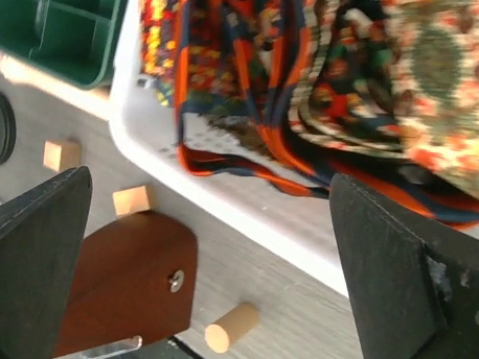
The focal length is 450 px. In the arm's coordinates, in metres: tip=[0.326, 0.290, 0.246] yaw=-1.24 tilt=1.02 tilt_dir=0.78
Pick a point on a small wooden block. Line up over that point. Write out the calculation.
Small wooden block: at (61, 150)
Where the gripper would land: (355, 156)
Error right in the image: about -0.352 m
Error up in the image: about -0.012 m
Image right, in the arm's axes = (cos(yaw), sin(yaw)) = (cos(-1.24), sin(-1.24)) = (0.325, -0.946)
Image up, in the arm's axes = (-sin(yaw), cos(yaw)) = (0.946, 0.325)
Move = error right * image right + error up * image up = -0.352 * (0.325, -0.946) + (-0.012) * (0.946, 0.325) = (-0.126, 0.329) m
Goal = tip + move = (0.326, 0.290) + (-0.126, 0.329) = (0.200, 0.619) m
Distance to move = sqrt((-0.126)^2 + 0.329^2) = 0.352 m
Lined up before moving (within 0.02 m)? 0.352 >= 0.02, so no
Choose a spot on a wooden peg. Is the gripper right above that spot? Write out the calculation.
Wooden peg: at (240, 320)
Where the gripper would land: (355, 156)
Error right in the image: about -0.119 m
Error up in the image: about -0.152 m
Image right, in the arm's axes = (cos(yaw), sin(yaw)) = (cos(-1.24), sin(-1.24)) = (0.325, -0.946)
Image up, in the arm's axes = (-sin(yaw), cos(yaw)) = (0.946, 0.325)
Move = error right * image right + error up * image up = -0.119 * (0.325, -0.946) + (-0.152) * (0.946, 0.325) = (-0.182, 0.063) m
Goal = tip + move = (0.326, 0.290) + (-0.182, 0.063) = (0.144, 0.353) m
Distance to move = sqrt((-0.182)^2 + 0.063^2) = 0.193 m
Lined up (within 0.02 m)? 0.193 >= 0.02, so no
